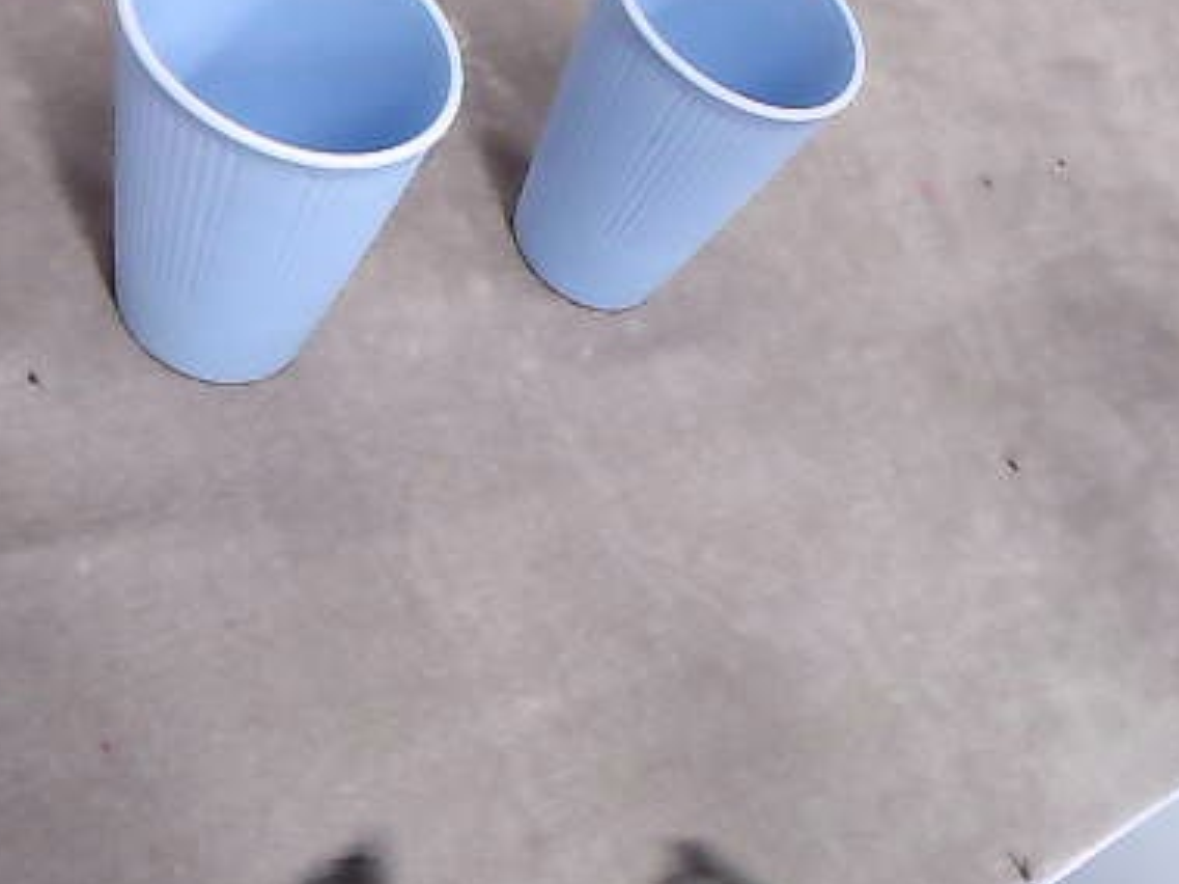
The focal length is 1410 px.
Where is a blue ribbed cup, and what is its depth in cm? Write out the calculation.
Position in the image: (689, 104)
Opposite edges: (563, 71), (787, 155)
Apparent span = √((787 - 563)² + (155 - 71)²) = 239 px
Real span ≈ 7.1 cm
Depth = focal length · real span / apparent span = 1410 · 7.1 / 239 = 41.9 cm
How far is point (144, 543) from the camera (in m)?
0.381
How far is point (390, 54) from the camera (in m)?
0.366
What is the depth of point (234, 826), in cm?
35.6
